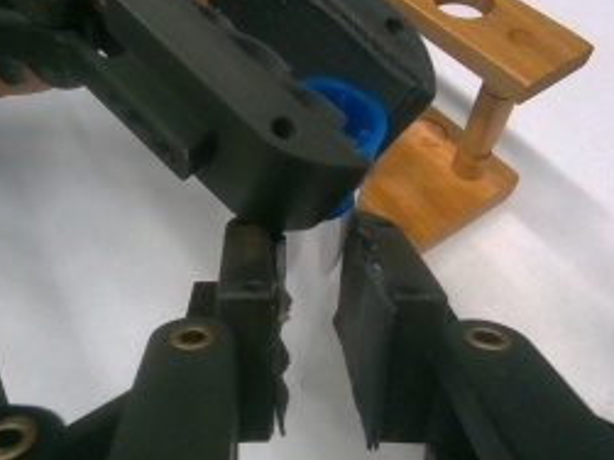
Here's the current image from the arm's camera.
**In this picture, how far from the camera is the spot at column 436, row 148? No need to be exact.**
About 0.26 meters from the camera.

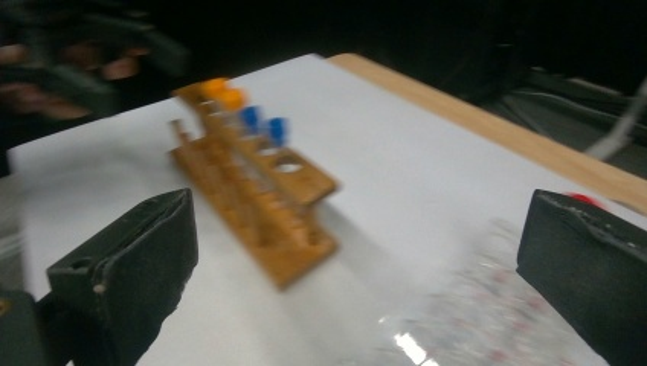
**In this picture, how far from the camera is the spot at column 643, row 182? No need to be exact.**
About 0.39 meters from the camera.

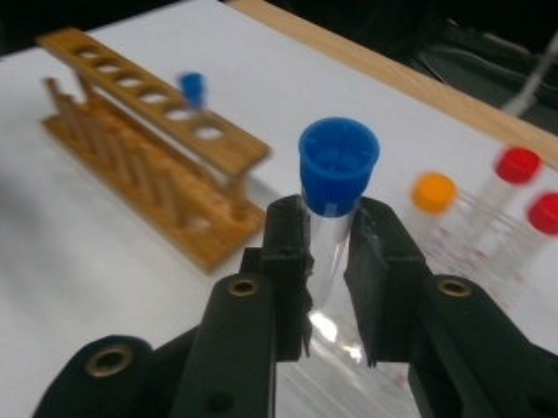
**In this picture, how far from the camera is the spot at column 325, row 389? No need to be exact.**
About 0.23 meters from the camera.

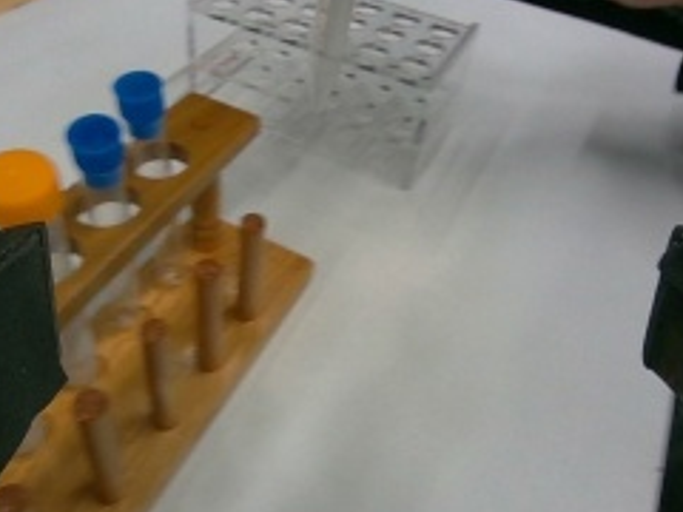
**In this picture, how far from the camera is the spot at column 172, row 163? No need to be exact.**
About 0.24 meters from the camera.

